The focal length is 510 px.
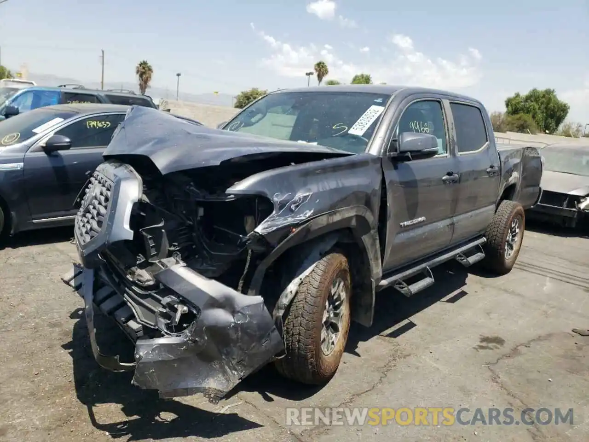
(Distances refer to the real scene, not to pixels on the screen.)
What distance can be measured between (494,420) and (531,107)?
193 ft

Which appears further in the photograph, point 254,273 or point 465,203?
point 465,203

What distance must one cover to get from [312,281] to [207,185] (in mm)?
857

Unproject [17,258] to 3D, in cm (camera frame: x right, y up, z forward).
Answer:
(-301, -41, 556)

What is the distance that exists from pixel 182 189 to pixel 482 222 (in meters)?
3.74

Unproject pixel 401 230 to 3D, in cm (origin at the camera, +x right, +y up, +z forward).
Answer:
(84, -8, 403)

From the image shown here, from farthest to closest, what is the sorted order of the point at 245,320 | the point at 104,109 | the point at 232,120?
the point at 104,109 → the point at 232,120 → the point at 245,320

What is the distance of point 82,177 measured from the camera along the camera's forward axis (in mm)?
6203

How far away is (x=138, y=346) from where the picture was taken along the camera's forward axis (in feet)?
8.49

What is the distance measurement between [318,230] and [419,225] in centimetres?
149

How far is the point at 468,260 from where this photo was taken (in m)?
5.27

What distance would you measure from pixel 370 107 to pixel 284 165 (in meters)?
1.34

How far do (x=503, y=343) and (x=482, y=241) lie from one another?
161cm

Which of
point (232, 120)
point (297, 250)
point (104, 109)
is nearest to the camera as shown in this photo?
point (297, 250)

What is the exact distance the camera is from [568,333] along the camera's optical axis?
15.8 feet

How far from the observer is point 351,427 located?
306cm

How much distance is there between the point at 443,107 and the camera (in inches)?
191

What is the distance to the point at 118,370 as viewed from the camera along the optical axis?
9.02 ft

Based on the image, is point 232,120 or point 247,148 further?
point 232,120

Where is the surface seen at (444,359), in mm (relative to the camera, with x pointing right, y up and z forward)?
(1192, -1097, 4059)

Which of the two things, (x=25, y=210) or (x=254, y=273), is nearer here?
(x=254, y=273)

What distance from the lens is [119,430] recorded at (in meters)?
2.80

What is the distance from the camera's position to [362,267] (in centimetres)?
367
